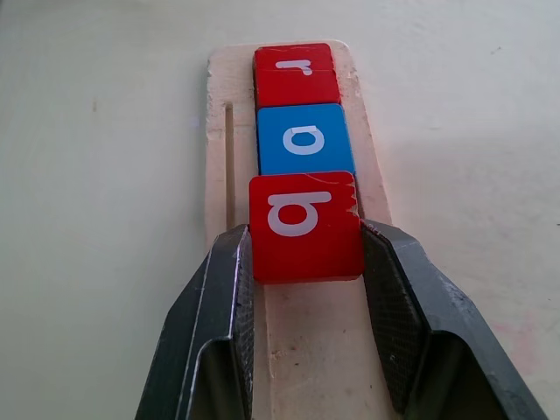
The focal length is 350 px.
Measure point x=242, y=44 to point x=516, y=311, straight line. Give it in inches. About 5.7 inches
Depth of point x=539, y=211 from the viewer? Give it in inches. About 4.5 inches
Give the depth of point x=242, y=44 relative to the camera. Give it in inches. About 6.0 inches
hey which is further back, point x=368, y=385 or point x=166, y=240 Point x=166, y=240
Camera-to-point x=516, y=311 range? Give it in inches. About 4.0 inches
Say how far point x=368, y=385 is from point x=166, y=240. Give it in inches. About 3.0 inches
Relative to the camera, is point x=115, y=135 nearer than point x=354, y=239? Nope
